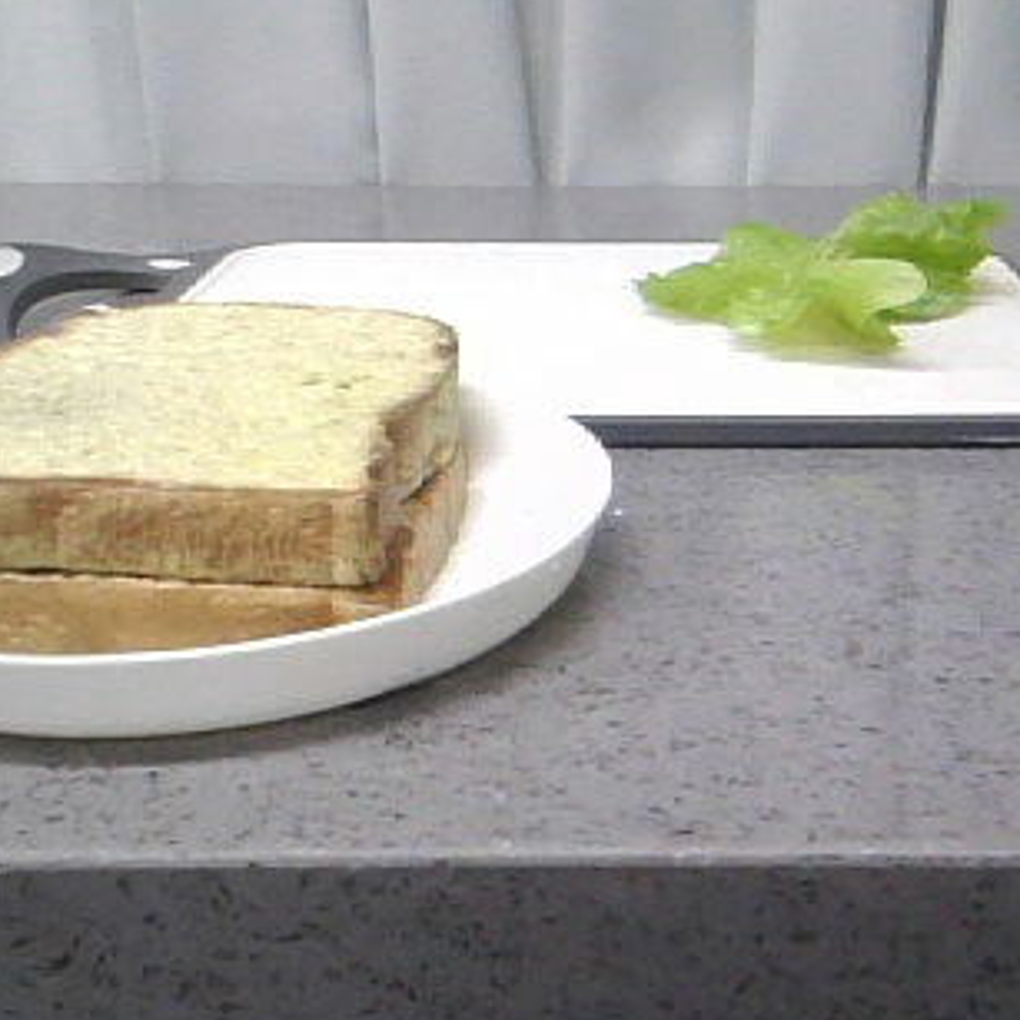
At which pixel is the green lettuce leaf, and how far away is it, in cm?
(898, 250), 55.3 cm
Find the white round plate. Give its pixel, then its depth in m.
(536, 493), 0.398 m
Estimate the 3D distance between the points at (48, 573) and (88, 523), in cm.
1.3
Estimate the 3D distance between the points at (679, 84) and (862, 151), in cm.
10.0
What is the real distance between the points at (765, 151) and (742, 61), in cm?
4.8
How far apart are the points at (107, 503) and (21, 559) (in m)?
0.021
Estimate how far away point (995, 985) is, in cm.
26.7
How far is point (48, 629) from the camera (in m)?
0.303
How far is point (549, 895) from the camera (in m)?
0.261
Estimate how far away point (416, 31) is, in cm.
80.8
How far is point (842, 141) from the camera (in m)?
0.835
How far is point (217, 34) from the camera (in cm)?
81.2
